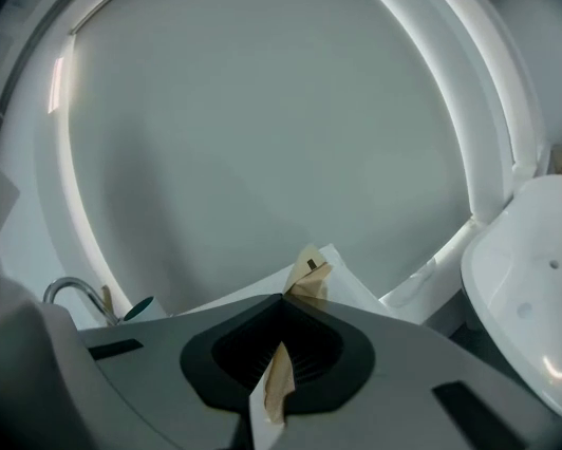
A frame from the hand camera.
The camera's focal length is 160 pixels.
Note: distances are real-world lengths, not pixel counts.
Operator: Between pixel (171, 218) and pixel (379, 305), what's the distance?
Robot: 48.9 centimetres
Operator: Between pixel (416, 254) and pixel (316, 179), what's the distance?
Robot: 45.3 centimetres
Operator: Between pixel (202, 298) and pixel (382, 294), what's the distance?
Robot: 59.2 centimetres
Operator: In terms of distance from the camera, does pixel (379, 305) exceed pixel (382, 294)?
Robot: Nope
